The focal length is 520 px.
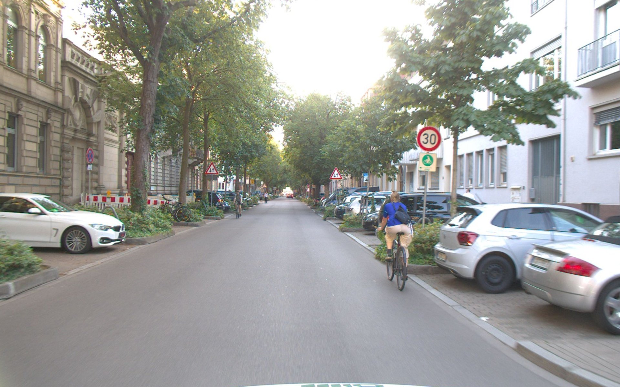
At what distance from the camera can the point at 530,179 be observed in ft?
66.2

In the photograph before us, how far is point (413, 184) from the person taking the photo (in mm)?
38336

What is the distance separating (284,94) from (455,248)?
3731 cm

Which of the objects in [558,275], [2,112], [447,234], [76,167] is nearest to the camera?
[558,275]

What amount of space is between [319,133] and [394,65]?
3315 cm

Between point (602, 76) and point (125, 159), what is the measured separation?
89.0 ft

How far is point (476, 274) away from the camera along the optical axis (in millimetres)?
8616

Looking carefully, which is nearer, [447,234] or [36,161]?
[447,234]

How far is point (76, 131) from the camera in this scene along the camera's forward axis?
84.0 feet

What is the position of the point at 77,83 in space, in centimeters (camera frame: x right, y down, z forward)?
(-1144, -491, 2505)

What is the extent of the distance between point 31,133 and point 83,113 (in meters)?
6.03

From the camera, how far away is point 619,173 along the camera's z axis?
47.7 feet

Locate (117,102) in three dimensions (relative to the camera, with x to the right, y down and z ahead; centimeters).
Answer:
(-1071, -455, 2821)

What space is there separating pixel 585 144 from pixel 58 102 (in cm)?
2156

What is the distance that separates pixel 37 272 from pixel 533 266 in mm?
7800

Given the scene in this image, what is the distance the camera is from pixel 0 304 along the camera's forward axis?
7326 millimetres

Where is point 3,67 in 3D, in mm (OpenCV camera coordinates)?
(-11355, -4272, 19016)

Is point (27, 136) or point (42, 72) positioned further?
point (42, 72)

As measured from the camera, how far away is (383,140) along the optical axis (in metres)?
22.9

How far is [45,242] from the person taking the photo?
1268 cm

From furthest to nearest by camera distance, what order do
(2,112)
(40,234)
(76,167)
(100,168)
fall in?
1. (100,168)
2. (76,167)
3. (2,112)
4. (40,234)

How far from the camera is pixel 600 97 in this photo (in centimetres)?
1552

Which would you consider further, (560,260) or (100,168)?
(100,168)
